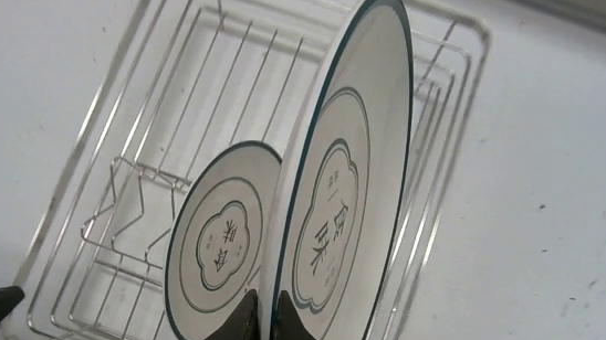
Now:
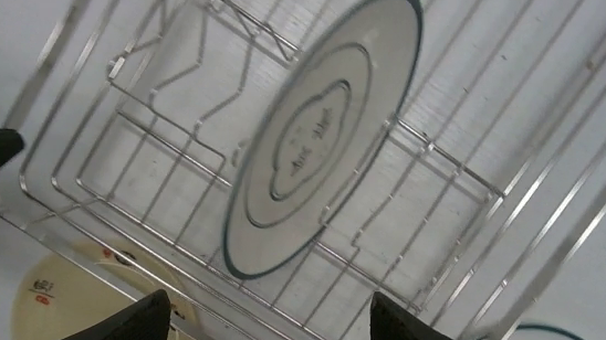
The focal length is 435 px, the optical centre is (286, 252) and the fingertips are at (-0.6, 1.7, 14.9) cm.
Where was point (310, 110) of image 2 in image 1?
[214, 224]
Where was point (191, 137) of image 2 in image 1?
[149, 264]
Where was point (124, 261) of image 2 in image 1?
out of view
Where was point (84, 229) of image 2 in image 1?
out of view
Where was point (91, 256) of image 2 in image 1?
out of view
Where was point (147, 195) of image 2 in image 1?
[124, 317]
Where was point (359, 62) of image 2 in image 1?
[242, 187]
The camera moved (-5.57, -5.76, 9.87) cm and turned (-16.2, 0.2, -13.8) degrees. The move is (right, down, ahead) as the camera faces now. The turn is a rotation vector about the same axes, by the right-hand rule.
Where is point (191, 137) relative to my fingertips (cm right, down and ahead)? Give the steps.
In image 1: (149, 264)
Lens distortion: small
Corrected for the turn = (149, 264) rotated by (16.2, -0.2, 13.8) degrees = (158, 104)
Shift in x = 158 - 191 = -33 px
Pixels from centre = 158 - 286 = -128 px
Depth = (focal length * move right - pixels from centre * move ahead) / shift = (435 * (-5.57) - (-128) * 9.87) / (-33) = (-2422.95 - (-1263.36)) / (-33) = -1159.59 / (-33) = 35.1 cm
Right of the camera = (x - centre x) * depth / focal length = (191 - 286) * 35.1 / 435 = -7.7 cm
Down from the camera = (y - centre y) * depth / focal length = (137 - 252) * 35.1 / 435 = -9.3 cm
From the fingertips = (right, down, depth) - fingertips = (-7.7, -9.3, 35.1) - (-0.6, 1.7, 14.9) = (-7.1, -11.0, 20.2) cm
Between the fingers? no
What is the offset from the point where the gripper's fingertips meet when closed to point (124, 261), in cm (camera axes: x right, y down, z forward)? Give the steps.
In image 1: out of view, so can't triangulate
Depth ≈ 35.3 cm
Right of the camera ≈ -13.3 cm
Down from the camera ≈ 0.7 cm
From the fingertips = (right, down, depth) - fingertips = (-13.3, 0.7, 35.3) - (-0.6, 1.7, 14.9) = (-12.7, -1.0, 20.4) cm
Between the fingers? no
